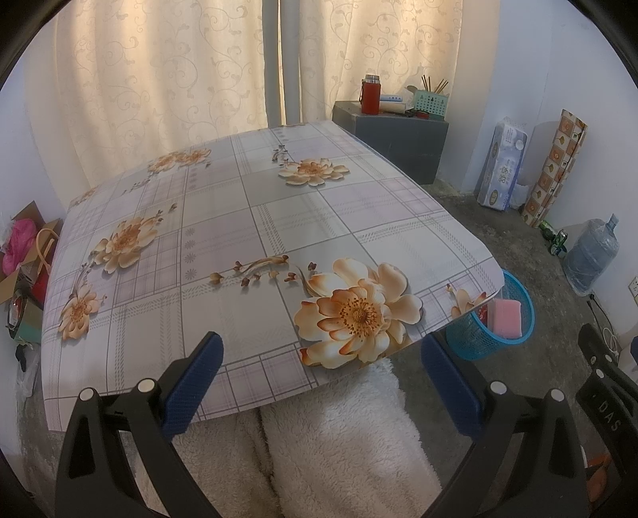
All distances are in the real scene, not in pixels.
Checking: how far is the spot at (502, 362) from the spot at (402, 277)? Roughly 662 mm in a straight line.
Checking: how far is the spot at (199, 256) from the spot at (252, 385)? Roughly 149 mm in a straight line.
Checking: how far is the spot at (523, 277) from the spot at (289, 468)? Roughly 1109 mm in a straight line.
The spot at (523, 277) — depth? 777 mm, roughly.
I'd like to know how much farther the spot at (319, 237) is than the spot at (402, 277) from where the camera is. Roughly 38 mm.
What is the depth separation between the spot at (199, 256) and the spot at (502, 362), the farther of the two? Approximately 321 mm.
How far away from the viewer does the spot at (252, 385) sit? Roughly 158 mm from the viewpoint.
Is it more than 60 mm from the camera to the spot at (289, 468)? yes
